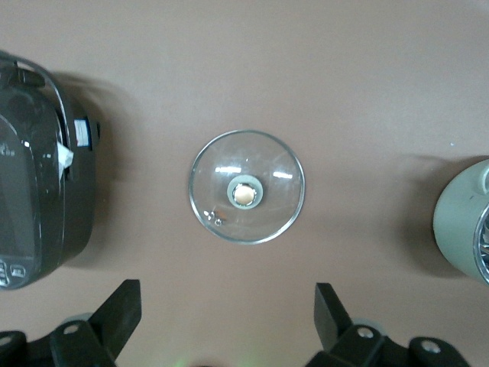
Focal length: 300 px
Q: Please work out how wide the lid at x=247, y=186 is. (Unit: millimeters)
A: 240 mm
